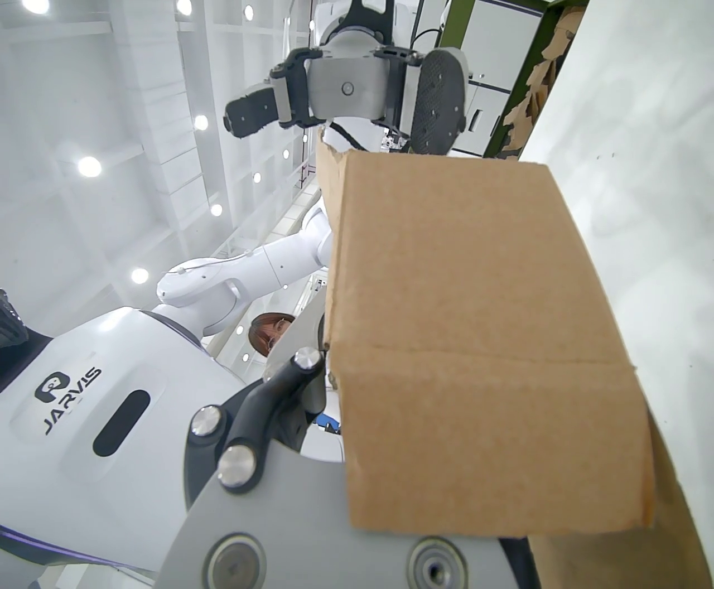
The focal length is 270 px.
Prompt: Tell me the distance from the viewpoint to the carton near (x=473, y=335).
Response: The camera is 0.060 meters from the carton near (x=473, y=335).

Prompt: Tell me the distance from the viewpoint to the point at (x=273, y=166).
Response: The camera is 5.824 meters from the point at (x=273, y=166).

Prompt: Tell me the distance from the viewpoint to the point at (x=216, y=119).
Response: The camera is 4.117 meters from the point at (x=216, y=119).

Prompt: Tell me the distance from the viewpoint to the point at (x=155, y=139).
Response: The camera is 3.562 meters from the point at (x=155, y=139).

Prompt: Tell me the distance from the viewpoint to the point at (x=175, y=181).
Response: The camera is 3.967 meters from the point at (x=175, y=181).

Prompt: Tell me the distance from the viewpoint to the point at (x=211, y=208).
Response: The camera is 4.663 meters from the point at (x=211, y=208).

